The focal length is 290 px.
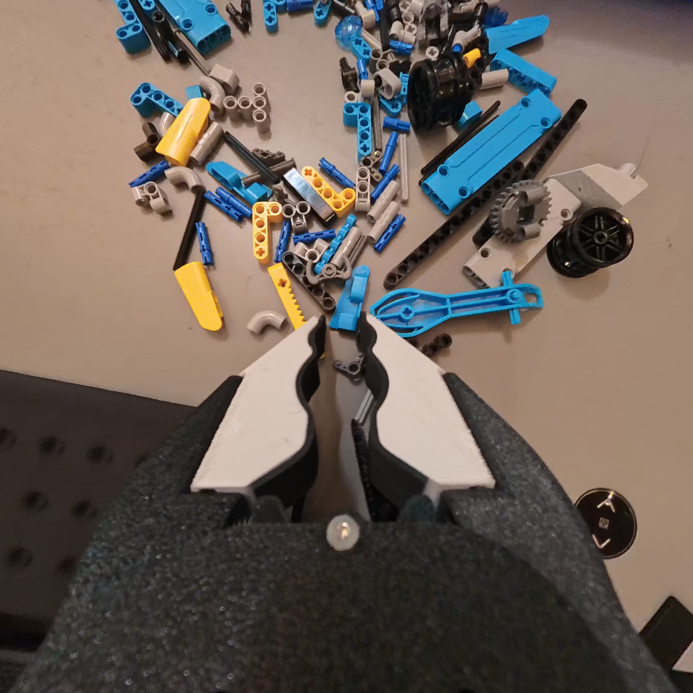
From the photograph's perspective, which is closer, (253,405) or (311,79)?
(253,405)

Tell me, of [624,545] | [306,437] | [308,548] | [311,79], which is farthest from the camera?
[311,79]

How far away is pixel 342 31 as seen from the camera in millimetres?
172

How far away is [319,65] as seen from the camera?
0.569ft

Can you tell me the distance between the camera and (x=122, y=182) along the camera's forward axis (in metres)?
0.16

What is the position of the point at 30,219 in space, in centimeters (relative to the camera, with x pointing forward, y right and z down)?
(15.9, -17.3, -7.0)

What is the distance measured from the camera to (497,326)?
0.529 feet

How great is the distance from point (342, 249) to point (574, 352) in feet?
0.46

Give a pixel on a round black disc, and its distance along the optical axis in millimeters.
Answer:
[605,523], 152 millimeters

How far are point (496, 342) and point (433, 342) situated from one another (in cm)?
3.7

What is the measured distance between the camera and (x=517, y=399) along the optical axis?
0.16 metres

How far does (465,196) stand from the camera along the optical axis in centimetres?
16.1

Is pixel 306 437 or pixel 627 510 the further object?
pixel 627 510

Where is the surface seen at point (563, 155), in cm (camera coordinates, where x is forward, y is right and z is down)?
(17.2, 12.8, -11.3)

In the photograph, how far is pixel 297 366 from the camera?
0.10 m

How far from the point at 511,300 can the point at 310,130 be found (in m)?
0.15

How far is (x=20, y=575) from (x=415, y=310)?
0.21 metres

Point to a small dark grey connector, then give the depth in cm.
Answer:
(350, 367), 15.4 cm

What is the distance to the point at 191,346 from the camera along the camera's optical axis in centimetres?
15.6
